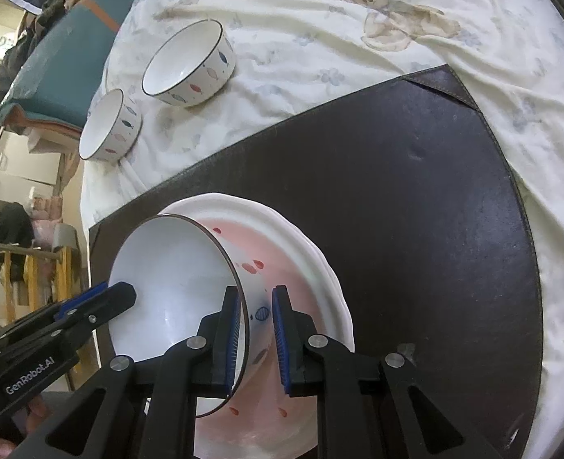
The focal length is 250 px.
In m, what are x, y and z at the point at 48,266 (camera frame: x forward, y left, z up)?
(1.217, 1.667, -0.272)

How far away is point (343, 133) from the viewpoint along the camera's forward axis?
17.4cm

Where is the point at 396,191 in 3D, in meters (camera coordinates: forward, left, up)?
(0.153, -0.076, 0.025)

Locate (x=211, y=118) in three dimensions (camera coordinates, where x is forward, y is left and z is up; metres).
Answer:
(0.233, 0.070, 0.114)

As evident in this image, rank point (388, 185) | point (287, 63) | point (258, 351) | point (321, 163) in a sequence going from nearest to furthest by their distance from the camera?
point (258, 351), point (388, 185), point (321, 163), point (287, 63)

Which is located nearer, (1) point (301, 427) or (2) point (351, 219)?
(1) point (301, 427)

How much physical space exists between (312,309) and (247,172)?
0.411 ft

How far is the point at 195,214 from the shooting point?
6.48 inches

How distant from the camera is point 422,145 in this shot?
0.487 ft

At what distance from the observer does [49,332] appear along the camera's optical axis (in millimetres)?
75

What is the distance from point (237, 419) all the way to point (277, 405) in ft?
0.125

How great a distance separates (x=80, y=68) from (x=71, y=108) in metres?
0.130

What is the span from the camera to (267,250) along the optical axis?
13.8 centimetres

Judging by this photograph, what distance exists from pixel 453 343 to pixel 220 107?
0.926ft

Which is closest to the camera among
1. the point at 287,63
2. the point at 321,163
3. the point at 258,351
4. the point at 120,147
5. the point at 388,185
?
the point at 258,351

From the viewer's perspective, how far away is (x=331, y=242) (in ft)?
0.546

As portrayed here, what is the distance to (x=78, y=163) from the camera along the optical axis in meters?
1.482

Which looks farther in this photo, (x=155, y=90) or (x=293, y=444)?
(x=155, y=90)

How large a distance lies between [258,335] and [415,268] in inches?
4.05

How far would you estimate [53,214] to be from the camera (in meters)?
1.479

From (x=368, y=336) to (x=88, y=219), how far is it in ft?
1.313

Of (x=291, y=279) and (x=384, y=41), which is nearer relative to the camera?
(x=291, y=279)

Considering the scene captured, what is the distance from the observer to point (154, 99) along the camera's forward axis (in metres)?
0.288
